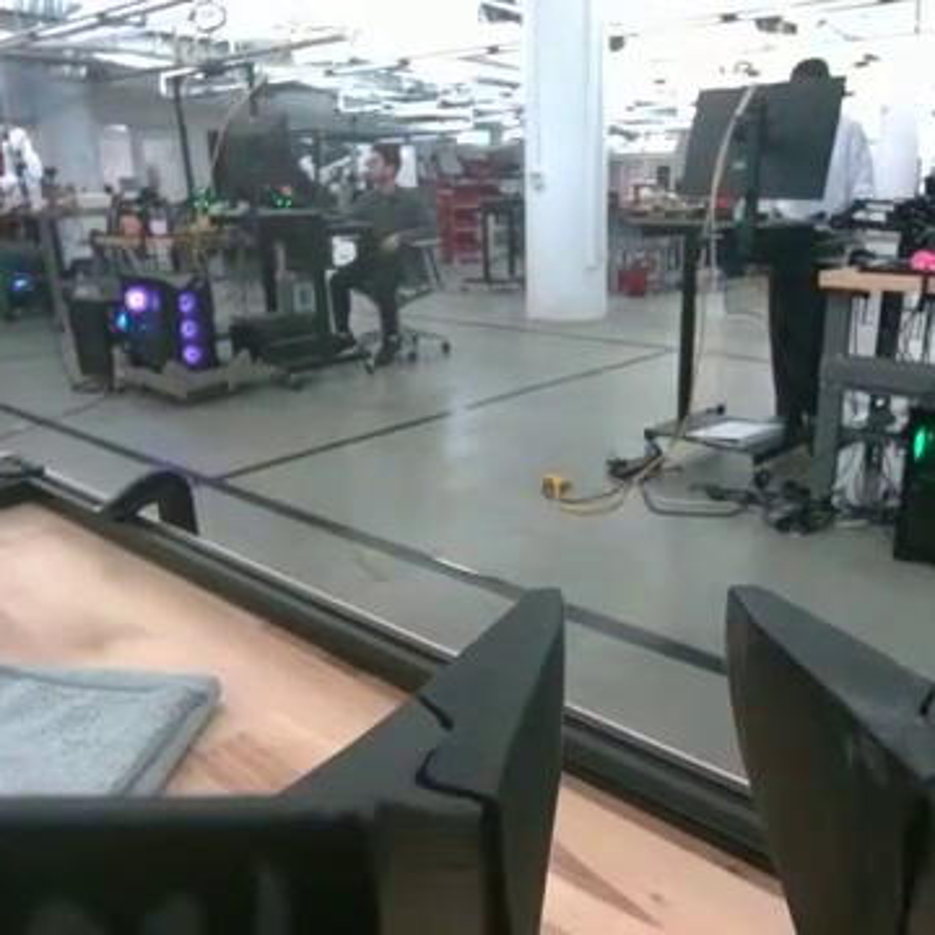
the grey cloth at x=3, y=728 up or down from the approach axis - down
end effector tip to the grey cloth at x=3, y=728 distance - 39.5 cm
